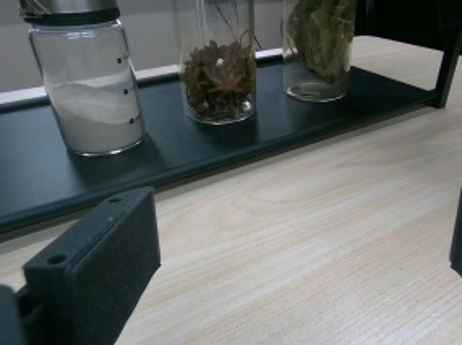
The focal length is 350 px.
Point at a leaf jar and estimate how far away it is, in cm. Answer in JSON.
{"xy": [318, 21], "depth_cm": 29.5}
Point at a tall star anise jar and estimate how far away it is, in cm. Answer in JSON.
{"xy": [211, 4], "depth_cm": 24.6}
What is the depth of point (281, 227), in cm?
19.7
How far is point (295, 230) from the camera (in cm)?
19.4
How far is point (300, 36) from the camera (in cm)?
30.6
